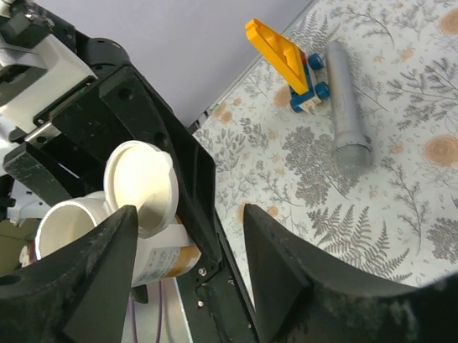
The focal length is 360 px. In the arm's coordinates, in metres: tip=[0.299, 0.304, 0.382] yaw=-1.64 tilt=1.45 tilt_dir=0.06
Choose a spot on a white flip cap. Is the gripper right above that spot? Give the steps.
White flip cap: at (140, 176)
Where the gripper would land: (457, 306)
Offset right in the image ≈ -0.018 m
Offset up in the image ≈ 0.018 m
Image right, in the arm's axes = (cos(yaw), sin(yaw)) = (cos(-1.64), sin(-1.64)) = (-0.069, -0.998)
Image up, in the arm's axes = (-sin(yaw), cos(yaw)) = (0.998, -0.069)
Move = offset right × image right + offset up × image up = -0.018 × (-0.069, -0.998) + 0.018 × (0.998, -0.069) = (0.019, 0.017) m
New position = tip + move = (0.299, 0.304) + (0.019, 0.017) = (0.318, 0.321) m
Length of the move = √(0.019² + 0.017²) = 0.025 m
Lined up (within 0.02 m)? 0.025 ≥ 0.02, so no
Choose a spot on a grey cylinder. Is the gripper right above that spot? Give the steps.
Grey cylinder: at (350, 147)
Where the gripper would land: (457, 306)
Offset right in the image ≈ -0.049 m
Offset up in the image ≈ 0.200 m
Image right, in the arm's axes = (cos(yaw), sin(yaw)) = (cos(-1.64), sin(-1.64)) = (-0.069, -0.998)
Image up, in the arm's axes = (-sin(yaw), cos(yaw)) = (0.998, -0.069)
Move = offset right × image right + offset up × image up = -0.049 × (-0.069, -0.998) + 0.200 × (0.998, -0.069) = (0.203, 0.035) m
New position = tip + move = (0.299, 0.304) + (0.203, 0.035) = (0.502, 0.339) m
Length of the move = √(0.203² + 0.035²) = 0.206 m
Lined up (within 0.02 m)? 0.206 ≥ 0.02, so no
